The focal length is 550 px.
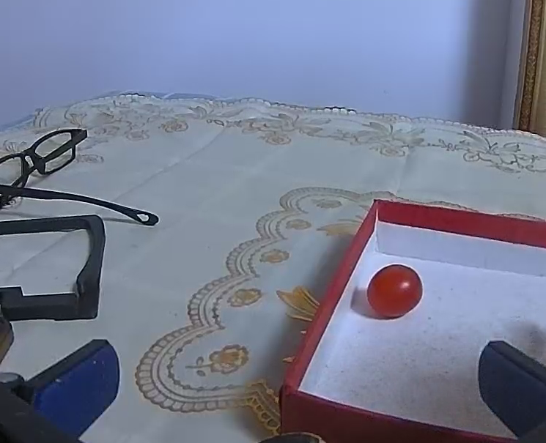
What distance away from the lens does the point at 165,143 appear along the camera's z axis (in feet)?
1.834

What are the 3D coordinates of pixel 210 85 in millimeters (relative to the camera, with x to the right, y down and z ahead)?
(-120, -260, 1018)

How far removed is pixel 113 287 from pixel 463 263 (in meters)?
0.207

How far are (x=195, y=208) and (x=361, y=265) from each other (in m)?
0.150

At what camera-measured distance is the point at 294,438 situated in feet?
0.510

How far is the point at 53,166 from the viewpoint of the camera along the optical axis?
0.482 meters

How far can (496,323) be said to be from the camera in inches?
10.35

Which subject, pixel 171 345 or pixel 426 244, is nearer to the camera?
pixel 171 345

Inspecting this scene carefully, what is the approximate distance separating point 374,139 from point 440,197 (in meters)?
0.160

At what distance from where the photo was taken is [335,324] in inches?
9.54

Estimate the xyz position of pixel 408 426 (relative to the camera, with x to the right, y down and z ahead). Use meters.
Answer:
(0.041, 0.064, 0.157)

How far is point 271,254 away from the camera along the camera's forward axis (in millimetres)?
333

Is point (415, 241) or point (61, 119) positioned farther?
point (61, 119)

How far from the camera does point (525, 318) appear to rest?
0.265m

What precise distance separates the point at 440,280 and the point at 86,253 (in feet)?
0.703

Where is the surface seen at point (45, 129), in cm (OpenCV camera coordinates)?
(-27.3, -10.8, 61.0)

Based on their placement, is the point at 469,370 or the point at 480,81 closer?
the point at 469,370

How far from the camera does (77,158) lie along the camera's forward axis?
0.509 m

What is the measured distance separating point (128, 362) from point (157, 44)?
0.883 m

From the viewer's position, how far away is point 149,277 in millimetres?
308

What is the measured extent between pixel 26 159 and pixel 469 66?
0.793 meters

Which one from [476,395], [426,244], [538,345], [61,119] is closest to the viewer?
[476,395]

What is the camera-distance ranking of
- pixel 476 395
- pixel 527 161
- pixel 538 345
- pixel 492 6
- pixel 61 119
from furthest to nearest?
pixel 492 6, pixel 61 119, pixel 527 161, pixel 538 345, pixel 476 395
